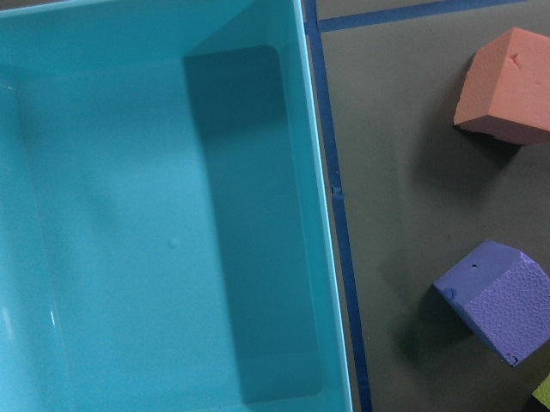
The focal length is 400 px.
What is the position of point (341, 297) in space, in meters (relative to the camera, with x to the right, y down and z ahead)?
(0.057, 0.077, 0.345)

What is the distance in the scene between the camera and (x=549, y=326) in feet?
0.944

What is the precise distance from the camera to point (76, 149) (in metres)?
0.332

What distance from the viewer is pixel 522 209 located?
0.336 m

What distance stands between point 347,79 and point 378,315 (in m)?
0.201

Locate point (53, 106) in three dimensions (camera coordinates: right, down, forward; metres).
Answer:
(-0.183, -0.084, 0.329)

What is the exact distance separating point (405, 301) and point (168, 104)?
26.0 cm

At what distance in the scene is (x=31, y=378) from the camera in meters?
0.320

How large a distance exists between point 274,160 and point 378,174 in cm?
8.8

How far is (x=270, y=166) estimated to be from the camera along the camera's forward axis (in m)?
0.334

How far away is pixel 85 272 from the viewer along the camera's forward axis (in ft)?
1.122

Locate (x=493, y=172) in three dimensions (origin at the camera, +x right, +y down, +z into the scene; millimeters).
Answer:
(182, -30, 334)

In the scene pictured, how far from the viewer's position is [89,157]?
33.3cm

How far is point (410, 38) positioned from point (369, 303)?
22.3 centimetres

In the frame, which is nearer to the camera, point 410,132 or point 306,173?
point 306,173

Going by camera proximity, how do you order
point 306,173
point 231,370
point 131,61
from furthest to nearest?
point 231,370, point 131,61, point 306,173

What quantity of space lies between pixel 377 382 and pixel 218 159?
0.782 feet

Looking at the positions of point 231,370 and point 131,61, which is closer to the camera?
point 131,61

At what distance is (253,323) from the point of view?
34.6 cm

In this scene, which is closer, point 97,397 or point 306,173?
point 306,173

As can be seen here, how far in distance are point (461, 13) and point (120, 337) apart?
39.4cm

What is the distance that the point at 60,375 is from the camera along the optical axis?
0.346 metres

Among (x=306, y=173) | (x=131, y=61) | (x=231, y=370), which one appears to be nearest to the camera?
(x=306, y=173)
